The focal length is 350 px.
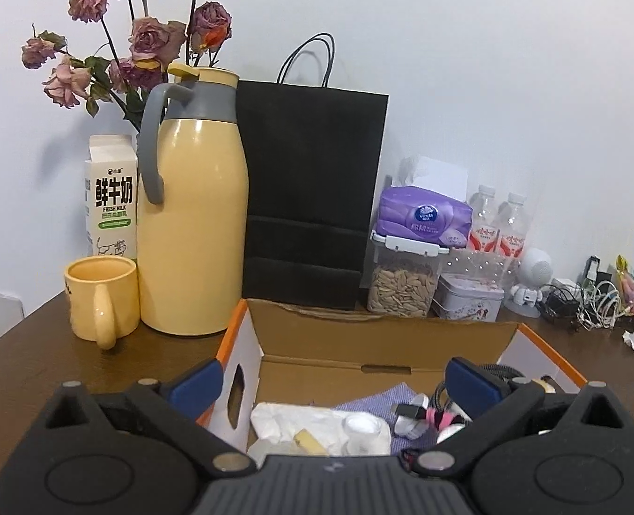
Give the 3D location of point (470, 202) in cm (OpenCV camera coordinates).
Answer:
(28.6, -10.5, 60.7)

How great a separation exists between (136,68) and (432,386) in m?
0.528

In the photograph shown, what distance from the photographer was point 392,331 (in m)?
0.366

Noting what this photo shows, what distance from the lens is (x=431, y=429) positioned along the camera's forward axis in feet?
0.783

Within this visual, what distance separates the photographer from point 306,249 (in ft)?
1.700

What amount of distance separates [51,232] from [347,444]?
2.466ft

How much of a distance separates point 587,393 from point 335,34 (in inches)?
24.88

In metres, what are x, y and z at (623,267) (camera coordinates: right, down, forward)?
(0.741, 0.013, 0.607)

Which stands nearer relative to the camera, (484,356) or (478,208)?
(484,356)

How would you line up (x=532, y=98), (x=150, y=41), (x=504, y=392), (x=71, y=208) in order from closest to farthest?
(x=504, y=392) < (x=150, y=41) < (x=532, y=98) < (x=71, y=208)

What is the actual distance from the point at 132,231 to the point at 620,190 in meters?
1.014

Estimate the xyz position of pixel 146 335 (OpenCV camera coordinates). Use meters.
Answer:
(-0.207, 0.092, 0.380)

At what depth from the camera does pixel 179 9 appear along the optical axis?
50.4 centimetres

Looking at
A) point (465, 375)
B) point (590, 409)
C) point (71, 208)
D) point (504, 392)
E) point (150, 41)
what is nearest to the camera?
point (590, 409)

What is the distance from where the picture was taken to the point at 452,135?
576 mm

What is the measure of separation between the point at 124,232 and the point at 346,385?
0.376 meters

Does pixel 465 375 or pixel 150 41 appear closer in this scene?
pixel 465 375

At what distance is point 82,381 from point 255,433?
0.186 meters

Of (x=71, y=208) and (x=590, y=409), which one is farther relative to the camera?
(x=71, y=208)

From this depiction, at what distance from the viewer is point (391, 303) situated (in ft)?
1.706

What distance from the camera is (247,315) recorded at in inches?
13.53

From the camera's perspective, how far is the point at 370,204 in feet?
1.630

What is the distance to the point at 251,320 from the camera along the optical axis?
35.2cm
